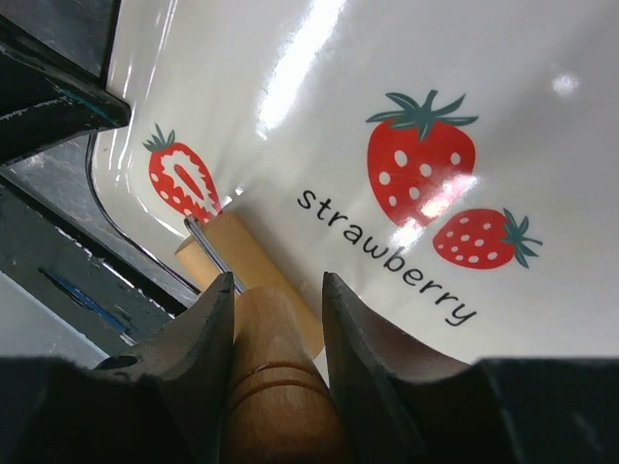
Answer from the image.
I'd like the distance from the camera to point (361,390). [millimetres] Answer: approx. 81mm
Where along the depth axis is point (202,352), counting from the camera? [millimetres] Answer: approx. 82mm
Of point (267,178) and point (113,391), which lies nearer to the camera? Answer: point (113,391)
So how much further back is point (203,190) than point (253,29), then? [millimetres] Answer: approx. 59mm
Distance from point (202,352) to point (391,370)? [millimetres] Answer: approx. 38mm
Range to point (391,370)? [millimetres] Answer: approx. 67mm
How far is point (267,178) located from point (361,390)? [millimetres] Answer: approx. 157mm
